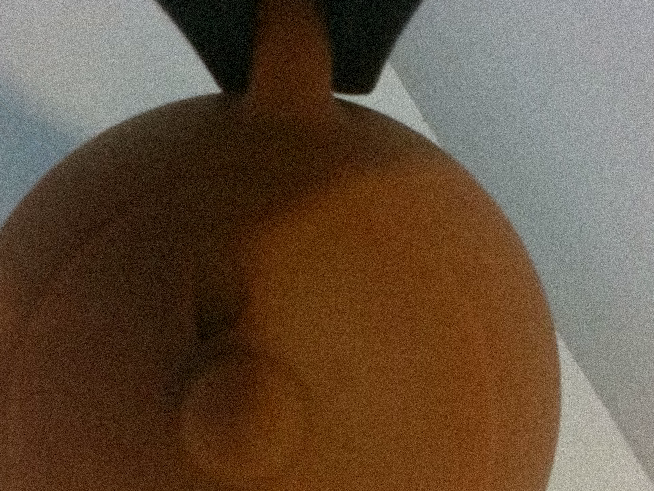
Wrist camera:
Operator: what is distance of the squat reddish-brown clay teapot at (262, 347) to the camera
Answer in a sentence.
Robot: It's about 2.9 in away.
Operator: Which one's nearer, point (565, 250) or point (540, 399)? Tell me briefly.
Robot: Point (540, 399).
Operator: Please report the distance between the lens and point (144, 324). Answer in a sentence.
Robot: It's roughly 3.0 in from the lens.
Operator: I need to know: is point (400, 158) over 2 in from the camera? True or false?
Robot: true
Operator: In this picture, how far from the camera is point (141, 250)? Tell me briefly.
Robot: Maybe 3.1 in.
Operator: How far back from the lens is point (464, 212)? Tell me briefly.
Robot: Estimated at 3.3 in.
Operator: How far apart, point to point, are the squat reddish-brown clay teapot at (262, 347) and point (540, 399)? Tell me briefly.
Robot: Around 1.5 in, point to point.
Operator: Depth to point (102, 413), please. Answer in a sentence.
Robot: It's roughly 2.9 in from the lens.
